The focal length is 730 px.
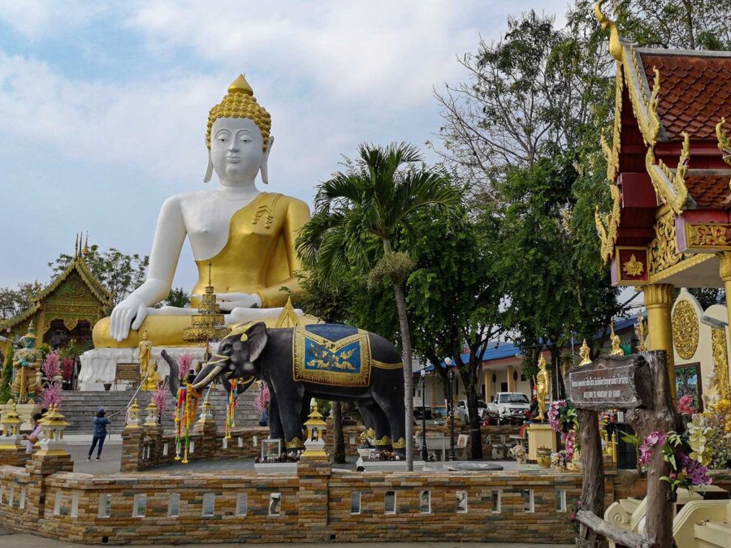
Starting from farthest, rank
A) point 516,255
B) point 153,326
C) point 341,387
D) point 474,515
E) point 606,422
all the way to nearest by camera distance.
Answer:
point 153,326, point 516,255, point 341,387, point 606,422, point 474,515

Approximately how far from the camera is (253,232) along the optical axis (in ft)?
98.9

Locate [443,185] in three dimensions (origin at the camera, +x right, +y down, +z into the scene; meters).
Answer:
(1.34, -1.52, 12.45)

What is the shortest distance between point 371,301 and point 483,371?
40199 mm

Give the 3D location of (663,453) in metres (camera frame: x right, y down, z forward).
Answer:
(2.14, 1.29, 5.10)

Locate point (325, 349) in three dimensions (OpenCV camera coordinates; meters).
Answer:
(-0.81, 1.54, 14.94)

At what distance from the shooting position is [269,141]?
31148 mm

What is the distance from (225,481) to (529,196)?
50.0 ft

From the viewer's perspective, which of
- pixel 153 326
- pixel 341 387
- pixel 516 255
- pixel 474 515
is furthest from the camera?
pixel 153 326

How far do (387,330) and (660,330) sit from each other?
12.0 metres

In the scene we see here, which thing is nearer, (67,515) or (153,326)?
(67,515)

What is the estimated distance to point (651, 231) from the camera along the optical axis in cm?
813

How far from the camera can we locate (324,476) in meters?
9.10

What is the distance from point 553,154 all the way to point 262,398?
1349 centimetres

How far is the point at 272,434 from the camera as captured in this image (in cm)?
1598

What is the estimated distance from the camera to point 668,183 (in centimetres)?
667

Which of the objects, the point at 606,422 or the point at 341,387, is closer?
the point at 606,422

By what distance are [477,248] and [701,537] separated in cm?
1492

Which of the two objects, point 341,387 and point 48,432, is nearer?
point 48,432

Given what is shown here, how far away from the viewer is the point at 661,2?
18.5 meters

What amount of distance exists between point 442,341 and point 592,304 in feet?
14.6

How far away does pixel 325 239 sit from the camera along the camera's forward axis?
12625 millimetres

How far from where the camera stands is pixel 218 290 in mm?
30734
